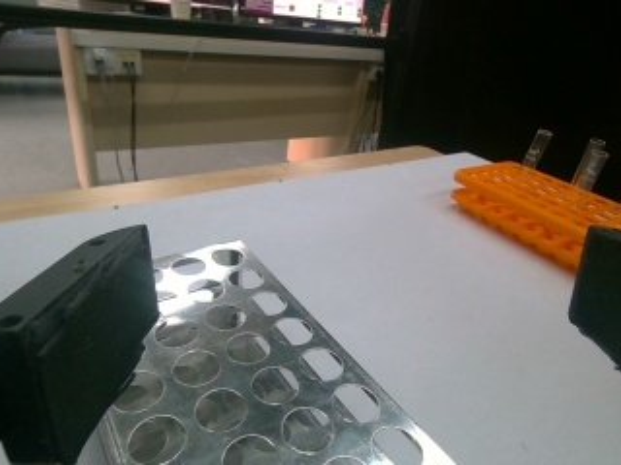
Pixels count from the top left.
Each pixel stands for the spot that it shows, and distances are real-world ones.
Operator: Determine the distance from point (32, 183) to point (515, 198).
Robot: Roughly 218.9 centimeters.
Operator: Determine the distance from point (490, 446) to point (526, 186).
Robot: Roughly 34.7 centimeters.
Operator: Determine the distance from point (598, 128) to point (82, 144).
Robot: Roughly 169.0 centimeters.
